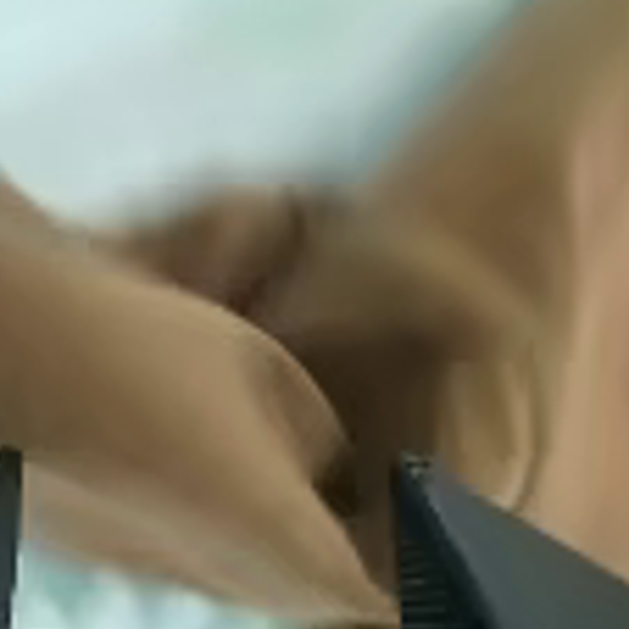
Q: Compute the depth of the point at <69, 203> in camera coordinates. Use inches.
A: 10.1 in.
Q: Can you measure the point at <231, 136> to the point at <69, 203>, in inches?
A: 1.5 in.
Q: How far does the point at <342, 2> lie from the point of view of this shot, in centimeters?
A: 27.7 cm.
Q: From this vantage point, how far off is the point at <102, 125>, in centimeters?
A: 25.5 cm.
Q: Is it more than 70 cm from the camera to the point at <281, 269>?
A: No.
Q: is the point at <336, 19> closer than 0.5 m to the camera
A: Yes.
